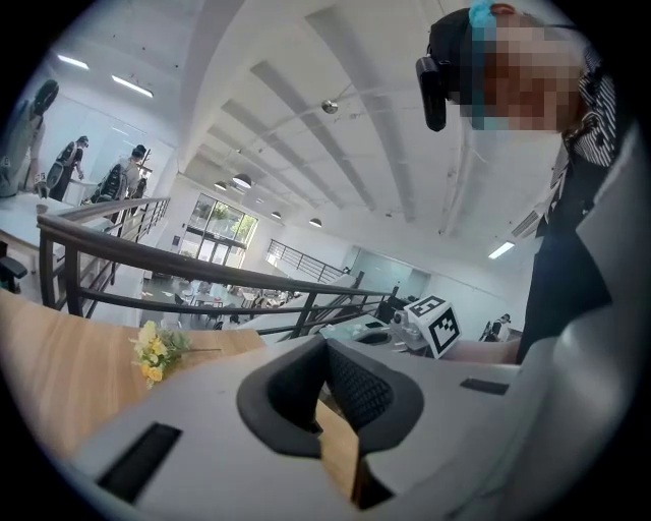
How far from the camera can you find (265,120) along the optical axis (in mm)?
2776

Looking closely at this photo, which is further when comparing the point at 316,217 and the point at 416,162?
the point at 316,217

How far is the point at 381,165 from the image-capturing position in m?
3.19

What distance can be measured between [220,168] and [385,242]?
7325mm

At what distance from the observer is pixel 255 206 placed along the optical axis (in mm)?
6277

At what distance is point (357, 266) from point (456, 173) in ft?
14.34

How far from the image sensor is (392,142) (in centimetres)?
231.9

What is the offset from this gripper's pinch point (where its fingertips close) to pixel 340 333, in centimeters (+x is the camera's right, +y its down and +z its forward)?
(11.3, 51.5, 96.2)

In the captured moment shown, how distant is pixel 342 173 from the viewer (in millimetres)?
4161

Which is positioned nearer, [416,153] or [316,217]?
[416,153]

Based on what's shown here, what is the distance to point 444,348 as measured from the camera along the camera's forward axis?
16.8 cm

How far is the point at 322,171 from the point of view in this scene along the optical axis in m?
4.43

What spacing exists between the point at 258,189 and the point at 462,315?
8938mm

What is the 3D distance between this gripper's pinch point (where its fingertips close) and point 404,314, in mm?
185

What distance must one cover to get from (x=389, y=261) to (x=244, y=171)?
663.5 cm

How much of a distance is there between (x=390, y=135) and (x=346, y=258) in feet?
13.73

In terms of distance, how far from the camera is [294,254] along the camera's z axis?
6255mm

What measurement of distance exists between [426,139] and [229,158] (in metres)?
6.14

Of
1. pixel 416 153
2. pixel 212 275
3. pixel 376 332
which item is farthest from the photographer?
pixel 416 153

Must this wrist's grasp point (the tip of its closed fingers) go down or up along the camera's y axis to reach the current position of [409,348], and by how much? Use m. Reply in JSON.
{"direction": "down", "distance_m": 0.080}

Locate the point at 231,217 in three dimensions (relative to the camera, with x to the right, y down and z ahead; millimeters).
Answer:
(-4048, -1753, 6009)

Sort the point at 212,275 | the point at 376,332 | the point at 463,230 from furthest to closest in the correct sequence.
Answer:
the point at 463,230 → the point at 212,275 → the point at 376,332

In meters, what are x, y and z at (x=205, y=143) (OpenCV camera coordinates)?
(-4.194, -4.034, 3.885)

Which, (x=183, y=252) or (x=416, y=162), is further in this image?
(x=183, y=252)

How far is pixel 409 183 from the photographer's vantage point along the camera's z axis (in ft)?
10.69

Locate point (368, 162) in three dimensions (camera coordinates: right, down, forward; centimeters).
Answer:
(108.3, -230.8, 329.9)

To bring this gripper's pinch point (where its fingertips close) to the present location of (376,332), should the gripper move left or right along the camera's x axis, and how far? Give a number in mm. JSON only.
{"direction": "right", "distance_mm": 85}
